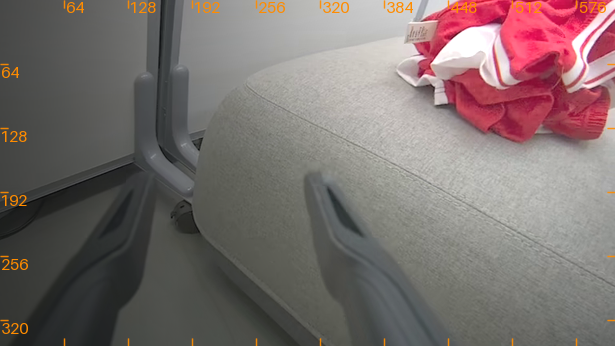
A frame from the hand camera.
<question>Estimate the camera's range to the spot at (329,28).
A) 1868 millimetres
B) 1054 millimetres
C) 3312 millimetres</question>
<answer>B</answer>
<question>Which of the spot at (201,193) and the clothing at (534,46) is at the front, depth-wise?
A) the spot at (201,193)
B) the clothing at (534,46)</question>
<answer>B</answer>
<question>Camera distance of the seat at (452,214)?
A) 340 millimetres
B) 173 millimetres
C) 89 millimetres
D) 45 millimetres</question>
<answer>A</answer>
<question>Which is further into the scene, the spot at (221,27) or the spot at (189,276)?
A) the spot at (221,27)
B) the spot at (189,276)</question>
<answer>A</answer>
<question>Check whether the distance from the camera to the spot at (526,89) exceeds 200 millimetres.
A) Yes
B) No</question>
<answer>A</answer>
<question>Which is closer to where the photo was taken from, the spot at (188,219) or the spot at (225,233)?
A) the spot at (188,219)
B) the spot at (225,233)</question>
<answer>B</answer>
